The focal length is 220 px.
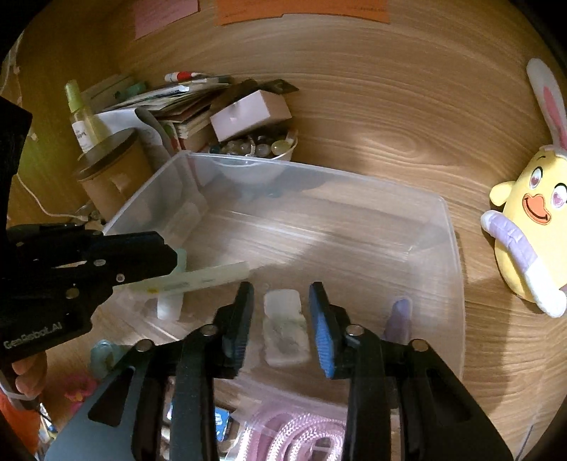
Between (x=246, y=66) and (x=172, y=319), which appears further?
(x=246, y=66)

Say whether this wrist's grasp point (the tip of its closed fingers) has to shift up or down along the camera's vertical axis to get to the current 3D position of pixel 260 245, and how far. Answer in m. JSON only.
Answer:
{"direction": "up", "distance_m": 0.027}

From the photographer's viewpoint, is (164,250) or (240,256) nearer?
(164,250)

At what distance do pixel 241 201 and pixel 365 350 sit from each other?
200mm

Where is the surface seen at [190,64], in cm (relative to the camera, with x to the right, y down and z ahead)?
(-13.3, -25.7, 23.4)

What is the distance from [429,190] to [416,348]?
0.27 metres

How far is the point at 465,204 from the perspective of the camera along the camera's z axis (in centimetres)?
23.2

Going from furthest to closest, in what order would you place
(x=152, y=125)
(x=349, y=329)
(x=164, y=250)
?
(x=152, y=125)
(x=164, y=250)
(x=349, y=329)

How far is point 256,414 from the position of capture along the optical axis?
11.6 centimetres

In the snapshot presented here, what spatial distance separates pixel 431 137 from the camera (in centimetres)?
20.1

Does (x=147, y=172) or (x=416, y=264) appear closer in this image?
(x=416, y=264)

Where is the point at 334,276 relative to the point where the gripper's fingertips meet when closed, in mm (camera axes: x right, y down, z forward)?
(48, 0, 61)

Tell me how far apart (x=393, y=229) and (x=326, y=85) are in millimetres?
181

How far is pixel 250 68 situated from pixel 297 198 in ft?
0.63

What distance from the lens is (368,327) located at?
15.6cm

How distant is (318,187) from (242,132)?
0.11 meters

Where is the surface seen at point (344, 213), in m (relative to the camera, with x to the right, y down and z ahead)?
(0.060, -0.021, 0.195)

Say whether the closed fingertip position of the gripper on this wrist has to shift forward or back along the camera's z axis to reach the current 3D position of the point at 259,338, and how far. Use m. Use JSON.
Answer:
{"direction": "forward", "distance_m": 0.028}

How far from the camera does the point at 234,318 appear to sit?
0.297ft

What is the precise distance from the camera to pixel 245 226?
0.23 m

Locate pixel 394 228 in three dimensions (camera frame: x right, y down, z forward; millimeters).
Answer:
(107, -6, 183)

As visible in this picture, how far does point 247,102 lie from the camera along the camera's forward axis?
0.649 feet

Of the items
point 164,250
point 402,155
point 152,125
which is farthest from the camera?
point 402,155

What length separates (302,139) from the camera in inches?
10.99

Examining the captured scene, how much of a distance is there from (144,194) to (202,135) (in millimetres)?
108

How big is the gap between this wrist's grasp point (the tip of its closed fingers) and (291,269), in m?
0.07

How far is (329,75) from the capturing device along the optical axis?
0.20 metres
